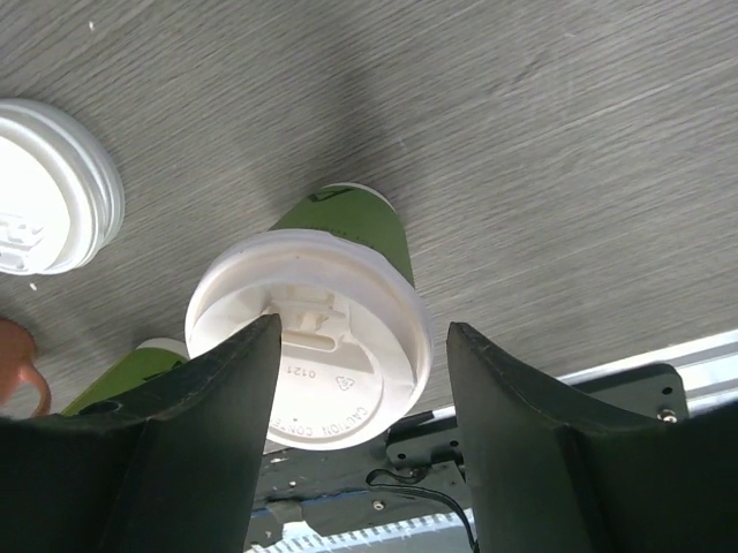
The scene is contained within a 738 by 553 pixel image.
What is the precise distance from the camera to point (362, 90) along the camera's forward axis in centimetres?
22.0

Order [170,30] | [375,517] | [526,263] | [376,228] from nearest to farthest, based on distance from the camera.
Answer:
[376,228]
[170,30]
[526,263]
[375,517]

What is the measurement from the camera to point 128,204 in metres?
0.26

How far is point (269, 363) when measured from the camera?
0.431 feet

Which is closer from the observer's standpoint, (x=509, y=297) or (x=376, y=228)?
(x=376, y=228)

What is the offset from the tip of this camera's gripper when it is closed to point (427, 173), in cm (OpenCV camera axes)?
(3.2, -7.2, 8.8)

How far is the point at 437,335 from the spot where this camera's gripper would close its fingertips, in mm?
144

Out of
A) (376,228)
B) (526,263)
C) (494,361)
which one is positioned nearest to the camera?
(494,361)

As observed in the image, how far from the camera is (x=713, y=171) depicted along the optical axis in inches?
8.84

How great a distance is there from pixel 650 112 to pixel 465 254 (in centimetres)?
11.3

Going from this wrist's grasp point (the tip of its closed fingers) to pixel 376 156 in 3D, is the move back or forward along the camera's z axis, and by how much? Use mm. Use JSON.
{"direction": "forward", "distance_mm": 86}

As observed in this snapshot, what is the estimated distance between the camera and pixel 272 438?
171 mm

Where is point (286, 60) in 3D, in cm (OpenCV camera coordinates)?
(-4.1, -10.4, 21.6)

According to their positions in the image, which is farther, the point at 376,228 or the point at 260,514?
the point at 260,514

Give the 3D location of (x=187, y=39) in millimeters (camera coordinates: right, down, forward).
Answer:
(-88, -114, 216)

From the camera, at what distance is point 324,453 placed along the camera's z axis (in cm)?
34.5

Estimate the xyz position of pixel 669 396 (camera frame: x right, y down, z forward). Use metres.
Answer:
(0.191, 0.077, 0.286)

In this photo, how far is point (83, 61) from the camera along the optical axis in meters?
0.22

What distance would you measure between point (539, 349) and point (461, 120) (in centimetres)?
15.1

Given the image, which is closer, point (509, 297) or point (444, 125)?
point (444, 125)

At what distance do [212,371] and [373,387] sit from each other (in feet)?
0.22

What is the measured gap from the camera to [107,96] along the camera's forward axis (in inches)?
9.11

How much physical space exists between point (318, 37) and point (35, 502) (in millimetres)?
214

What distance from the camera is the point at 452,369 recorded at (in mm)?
135

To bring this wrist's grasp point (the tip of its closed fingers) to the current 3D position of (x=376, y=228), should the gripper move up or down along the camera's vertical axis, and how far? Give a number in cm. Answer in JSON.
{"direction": "up", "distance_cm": 3.6}

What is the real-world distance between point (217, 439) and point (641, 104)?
23.3cm

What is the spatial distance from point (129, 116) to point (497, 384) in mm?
236
